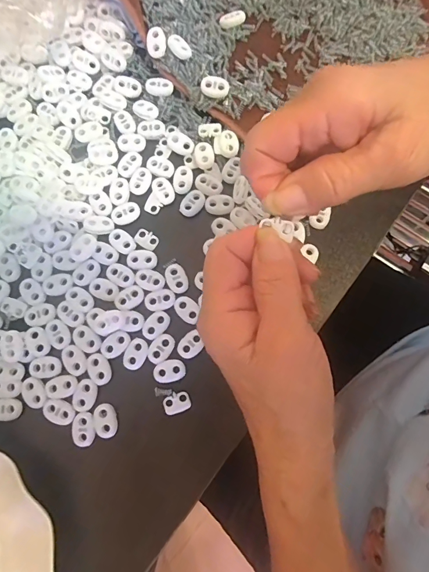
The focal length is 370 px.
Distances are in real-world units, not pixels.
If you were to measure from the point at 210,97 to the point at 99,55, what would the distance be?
0.106 metres

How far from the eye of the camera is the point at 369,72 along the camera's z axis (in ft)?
0.533

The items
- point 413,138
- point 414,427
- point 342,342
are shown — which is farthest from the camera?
point 342,342

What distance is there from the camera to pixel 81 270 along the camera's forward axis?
0.281 m

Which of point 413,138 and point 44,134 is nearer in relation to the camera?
point 413,138

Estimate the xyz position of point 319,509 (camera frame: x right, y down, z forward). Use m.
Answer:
(0.051, 0.110, 0.182)

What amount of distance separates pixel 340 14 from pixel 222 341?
30.7 cm

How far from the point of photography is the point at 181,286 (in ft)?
0.911

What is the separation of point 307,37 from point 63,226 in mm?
259

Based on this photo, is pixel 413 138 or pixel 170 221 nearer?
pixel 413 138

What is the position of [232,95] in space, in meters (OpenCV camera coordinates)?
(0.015, -0.157, 0.305)

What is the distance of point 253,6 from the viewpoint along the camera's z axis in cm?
32.4

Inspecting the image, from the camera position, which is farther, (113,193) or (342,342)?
(342,342)

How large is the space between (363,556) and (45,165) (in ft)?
1.221

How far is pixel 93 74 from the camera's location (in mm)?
318

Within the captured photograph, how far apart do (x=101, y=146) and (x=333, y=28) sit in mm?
219

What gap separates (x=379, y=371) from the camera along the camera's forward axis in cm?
36.7

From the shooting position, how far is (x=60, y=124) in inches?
12.05

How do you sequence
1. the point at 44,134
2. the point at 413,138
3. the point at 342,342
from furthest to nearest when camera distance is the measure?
the point at 342,342, the point at 44,134, the point at 413,138

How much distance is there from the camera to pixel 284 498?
0.180 m

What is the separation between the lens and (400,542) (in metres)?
0.219

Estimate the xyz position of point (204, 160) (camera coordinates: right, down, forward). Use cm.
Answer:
(-0.8, -9.8, 29.1)

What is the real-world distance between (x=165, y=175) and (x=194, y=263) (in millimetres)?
76
